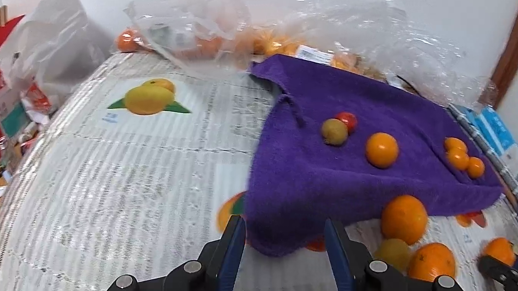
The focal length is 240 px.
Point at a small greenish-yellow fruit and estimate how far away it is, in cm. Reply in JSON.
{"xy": [334, 132], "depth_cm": 21.7}
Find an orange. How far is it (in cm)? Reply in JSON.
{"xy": [404, 214], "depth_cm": 15.3}
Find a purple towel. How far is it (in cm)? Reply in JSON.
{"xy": [302, 182], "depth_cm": 14.0}
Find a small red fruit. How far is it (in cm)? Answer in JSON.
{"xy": [347, 118], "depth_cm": 23.8}
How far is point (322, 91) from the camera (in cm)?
30.3
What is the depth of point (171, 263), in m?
0.12
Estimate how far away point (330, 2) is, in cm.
36.8
